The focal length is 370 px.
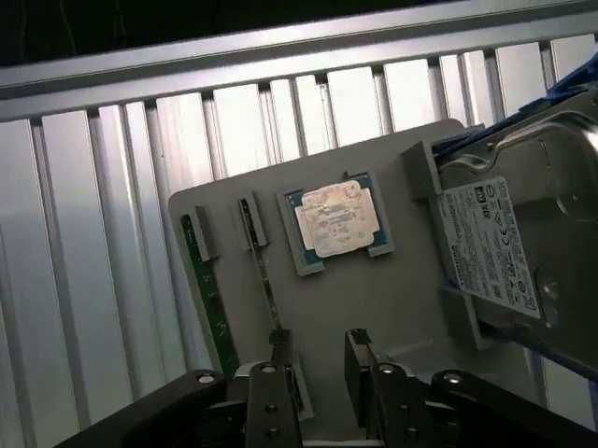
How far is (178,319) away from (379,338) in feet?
0.45

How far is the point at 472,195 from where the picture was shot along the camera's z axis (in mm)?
181

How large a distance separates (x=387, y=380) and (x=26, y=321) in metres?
0.26

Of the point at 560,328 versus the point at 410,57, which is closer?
the point at 560,328

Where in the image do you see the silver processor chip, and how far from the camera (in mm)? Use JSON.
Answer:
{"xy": [334, 219], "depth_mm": 233}

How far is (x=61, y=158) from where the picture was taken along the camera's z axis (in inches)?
9.91

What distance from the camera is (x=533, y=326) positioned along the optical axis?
15.8 centimetres

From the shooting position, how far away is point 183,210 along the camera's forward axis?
24.7 centimetres

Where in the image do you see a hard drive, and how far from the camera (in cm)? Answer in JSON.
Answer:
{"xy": [509, 252], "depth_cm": 16.1}

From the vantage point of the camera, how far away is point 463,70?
0.844ft

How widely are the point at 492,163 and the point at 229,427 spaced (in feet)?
0.47

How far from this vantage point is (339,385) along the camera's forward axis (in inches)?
9.72

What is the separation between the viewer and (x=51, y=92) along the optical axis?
252mm

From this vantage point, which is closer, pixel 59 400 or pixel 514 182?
pixel 514 182

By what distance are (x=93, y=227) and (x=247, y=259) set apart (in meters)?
0.11

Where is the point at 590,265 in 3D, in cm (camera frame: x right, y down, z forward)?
(9.6, 1.2, 11.9)

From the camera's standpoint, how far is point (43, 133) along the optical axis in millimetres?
256

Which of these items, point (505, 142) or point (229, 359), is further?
point (229, 359)

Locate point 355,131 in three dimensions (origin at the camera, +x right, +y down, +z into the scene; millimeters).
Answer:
(40, -67, 254)
